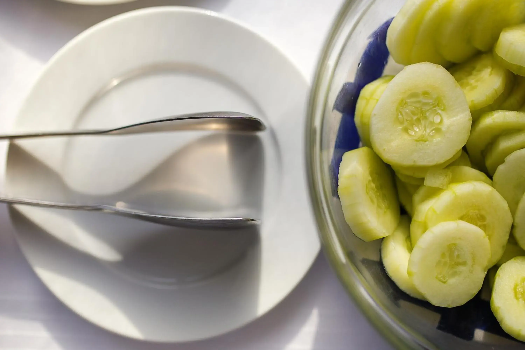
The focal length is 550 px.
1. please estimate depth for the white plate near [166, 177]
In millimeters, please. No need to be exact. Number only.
287
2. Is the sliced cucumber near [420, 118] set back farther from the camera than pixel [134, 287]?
No.
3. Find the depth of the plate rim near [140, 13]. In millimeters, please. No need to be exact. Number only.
277
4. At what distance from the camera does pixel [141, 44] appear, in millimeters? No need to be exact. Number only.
283
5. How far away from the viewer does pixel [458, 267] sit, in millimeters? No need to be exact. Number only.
229
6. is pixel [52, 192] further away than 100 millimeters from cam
Yes.
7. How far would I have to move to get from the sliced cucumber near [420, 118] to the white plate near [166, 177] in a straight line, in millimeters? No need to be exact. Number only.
132
